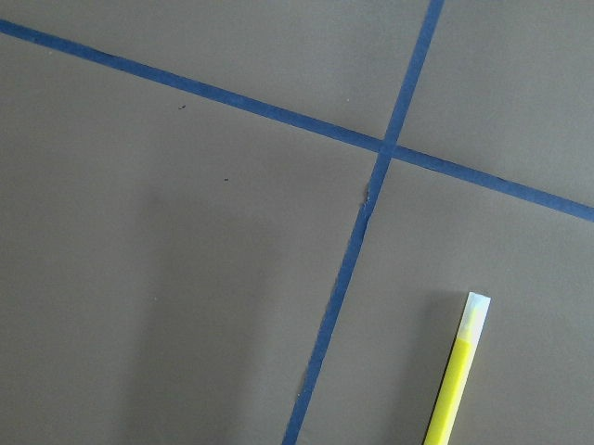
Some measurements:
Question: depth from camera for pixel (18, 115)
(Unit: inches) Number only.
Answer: 13.2

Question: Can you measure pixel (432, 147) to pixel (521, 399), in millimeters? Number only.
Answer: 203

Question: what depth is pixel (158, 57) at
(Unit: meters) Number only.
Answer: 0.332

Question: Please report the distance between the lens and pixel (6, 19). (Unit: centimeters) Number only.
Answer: 33.6

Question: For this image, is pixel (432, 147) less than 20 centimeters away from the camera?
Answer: No.

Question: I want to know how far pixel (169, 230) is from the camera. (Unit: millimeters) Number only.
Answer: 333

